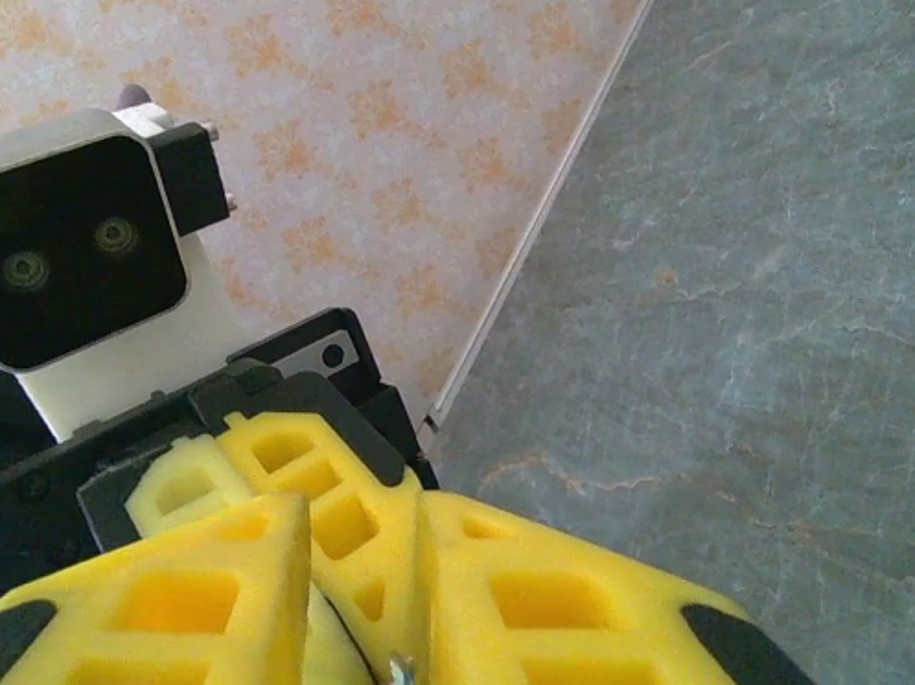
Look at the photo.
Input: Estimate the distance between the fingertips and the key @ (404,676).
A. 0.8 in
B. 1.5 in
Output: A. 0.8 in
